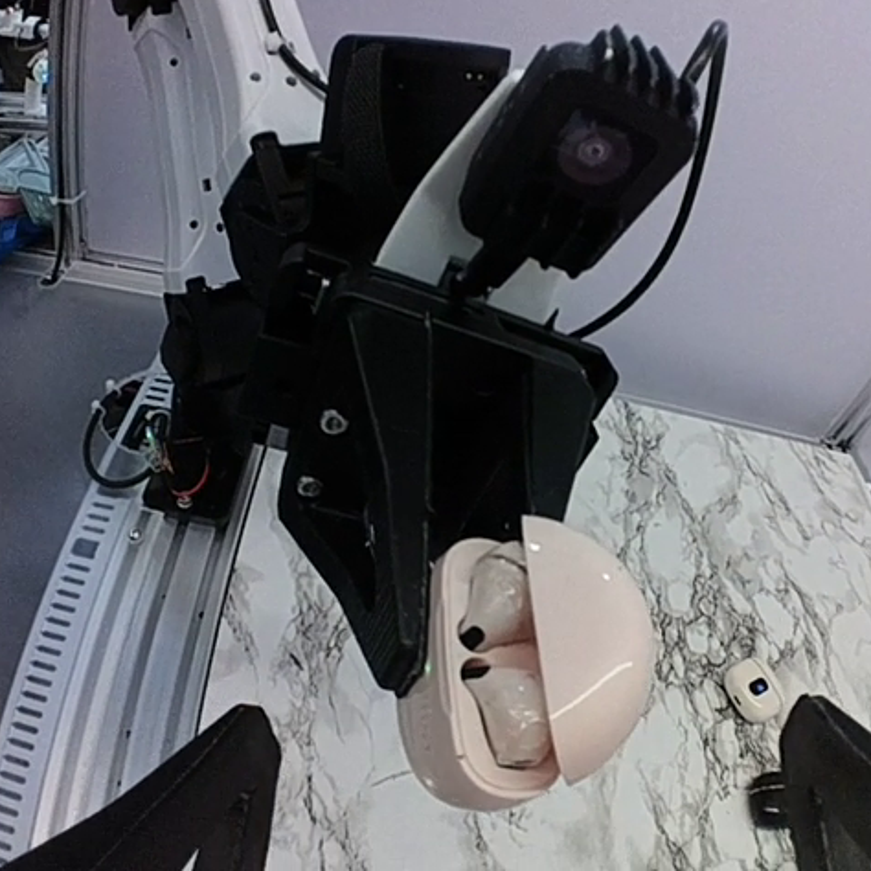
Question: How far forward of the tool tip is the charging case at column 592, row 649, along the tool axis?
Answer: Still 7 millimetres.

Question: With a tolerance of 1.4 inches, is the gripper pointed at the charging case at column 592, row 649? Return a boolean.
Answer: true

